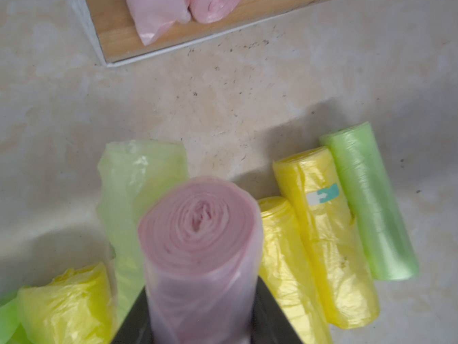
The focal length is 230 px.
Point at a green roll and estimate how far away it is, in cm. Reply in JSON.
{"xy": [352, 146], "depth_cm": 19.1}
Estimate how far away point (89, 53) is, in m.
0.210
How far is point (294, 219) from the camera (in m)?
0.185
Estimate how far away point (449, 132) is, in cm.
26.1
